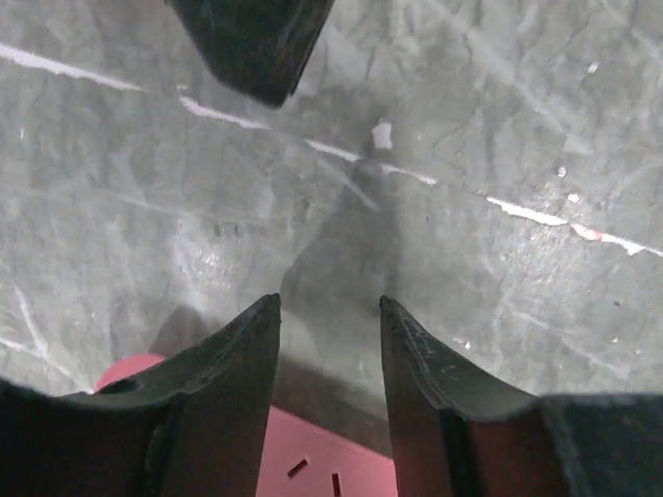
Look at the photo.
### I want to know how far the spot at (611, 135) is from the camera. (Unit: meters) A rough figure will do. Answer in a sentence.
From where the picture was taken, the spot at (611, 135) is about 0.12 meters away.

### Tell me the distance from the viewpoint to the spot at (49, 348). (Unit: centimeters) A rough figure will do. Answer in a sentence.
The camera sees the spot at (49, 348) at a depth of 18 centimeters.

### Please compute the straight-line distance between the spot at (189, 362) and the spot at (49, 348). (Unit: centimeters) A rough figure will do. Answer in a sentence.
The vector from the spot at (189, 362) to the spot at (49, 348) has a length of 12 centimeters.

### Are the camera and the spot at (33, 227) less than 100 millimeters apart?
no

